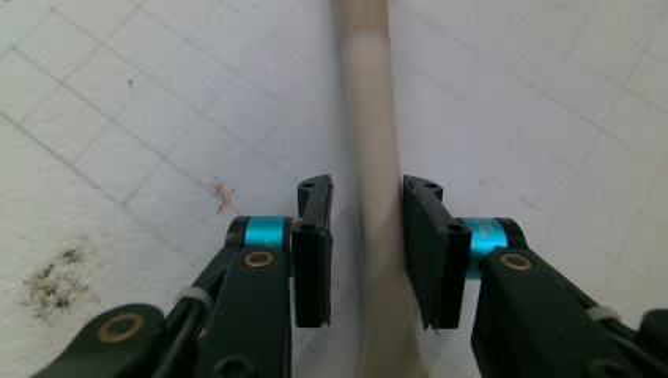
Compute the depth of the handle at (371, 118) in camera coordinates.
1: 5 cm 2: 10 cm
2
How far off is point (319, 63) from whoever took this picture?
1: 12 cm 2: 7 cm 3: 36 cm 4: 21 cm
1
Say how far the handle at (371, 118) is from point (582, 158).
1: 5 cm 2: 8 cm
2
what's the real distance point (648, 103) to point (634, 237)
1: 3 cm 2: 5 cm 3: 1 cm
2
How far is point (582, 158) from me, looking through this camera?
1: 43 cm 2: 28 cm 3: 18 cm 4: 12 cm
4
the depth at point (621, 191)?
1: 40 cm 2: 12 cm 3: 6 cm 4: 22 cm
2
Checking: how far is point (634, 237) from my camera right now?
1: 6 cm 2: 3 cm 3: 11 cm
3
what depth is point (328, 120) at
1: 12 cm 2: 25 cm
1
